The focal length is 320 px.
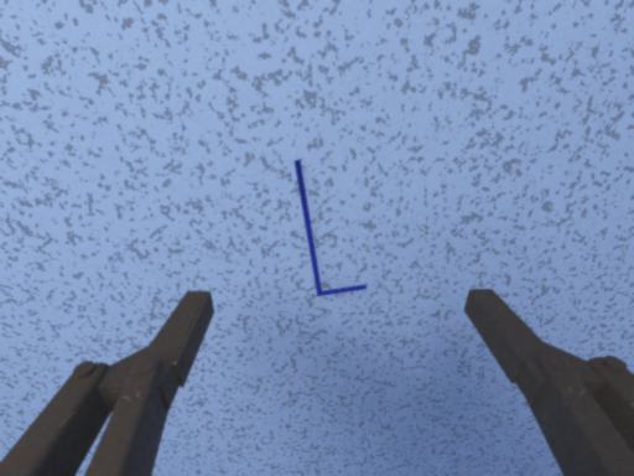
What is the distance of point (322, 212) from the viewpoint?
0.157 metres

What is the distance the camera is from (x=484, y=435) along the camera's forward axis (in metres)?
0.247

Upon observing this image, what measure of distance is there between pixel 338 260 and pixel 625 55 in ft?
0.504

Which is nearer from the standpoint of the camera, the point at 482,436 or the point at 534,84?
the point at 534,84

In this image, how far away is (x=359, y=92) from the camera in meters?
0.134

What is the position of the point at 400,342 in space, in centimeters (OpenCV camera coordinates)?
(5.3, 6.6, 19.9)

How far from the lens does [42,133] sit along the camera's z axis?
0.134 m

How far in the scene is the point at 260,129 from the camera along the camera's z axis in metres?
0.138

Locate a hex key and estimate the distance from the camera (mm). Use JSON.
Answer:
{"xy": [311, 239], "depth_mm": 160}

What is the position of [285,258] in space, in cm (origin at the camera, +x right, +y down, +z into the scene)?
(-1.7, 1.1, 16.7)

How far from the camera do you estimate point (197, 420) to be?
0.723 ft

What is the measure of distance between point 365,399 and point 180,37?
0.232 metres

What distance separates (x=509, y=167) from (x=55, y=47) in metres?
0.200

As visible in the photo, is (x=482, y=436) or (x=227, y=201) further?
(x=482, y=436)

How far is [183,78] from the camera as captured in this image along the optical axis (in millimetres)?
128

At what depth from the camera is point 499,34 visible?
12.7 centimetres

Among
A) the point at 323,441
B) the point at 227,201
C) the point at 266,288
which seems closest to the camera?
the point at 227,201

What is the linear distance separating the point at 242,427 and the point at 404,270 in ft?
0.537
